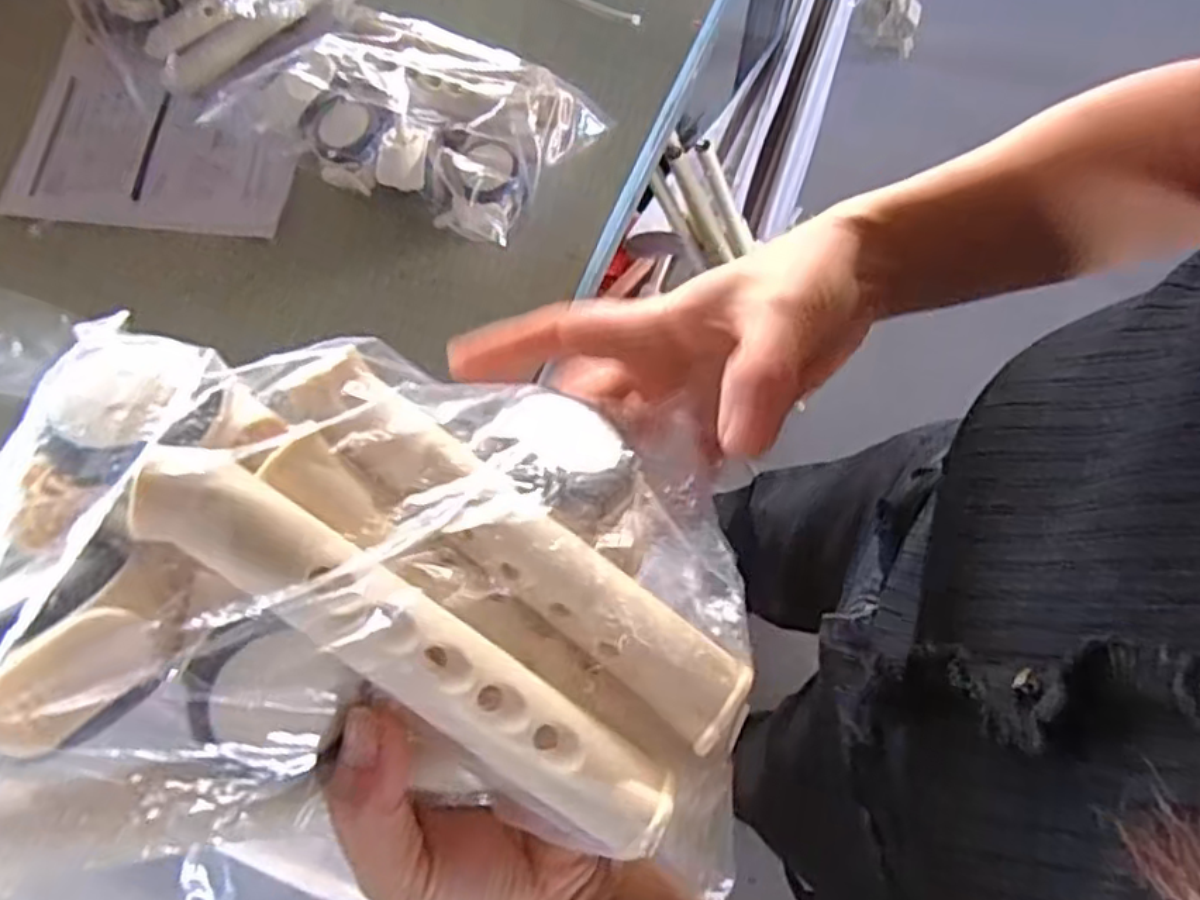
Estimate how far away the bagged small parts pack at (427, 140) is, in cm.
62.8
